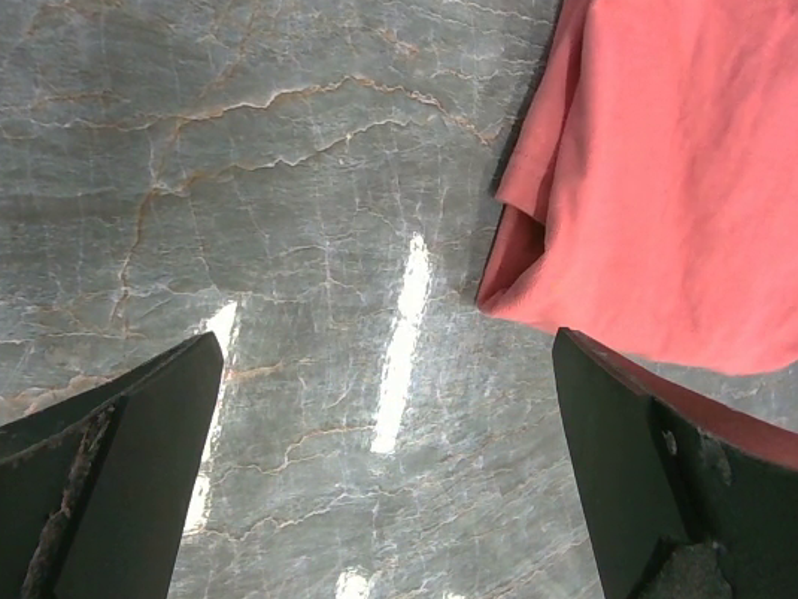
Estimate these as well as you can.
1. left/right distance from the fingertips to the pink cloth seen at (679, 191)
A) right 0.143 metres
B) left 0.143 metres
A)
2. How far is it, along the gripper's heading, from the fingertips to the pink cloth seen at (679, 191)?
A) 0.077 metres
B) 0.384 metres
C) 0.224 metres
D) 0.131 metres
D)
